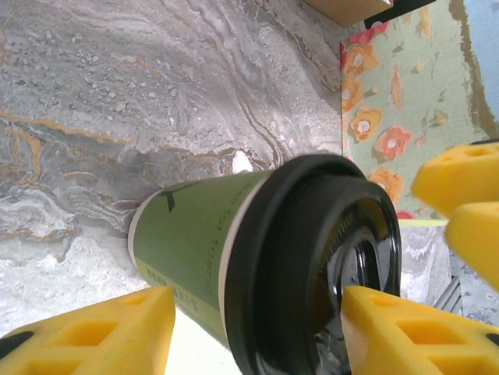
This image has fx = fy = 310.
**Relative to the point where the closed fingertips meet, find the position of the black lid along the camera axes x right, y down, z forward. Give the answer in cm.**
(1.4, -1.4, -1.1)

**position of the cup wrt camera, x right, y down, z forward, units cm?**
(-2.1, 2.2, 10.8)

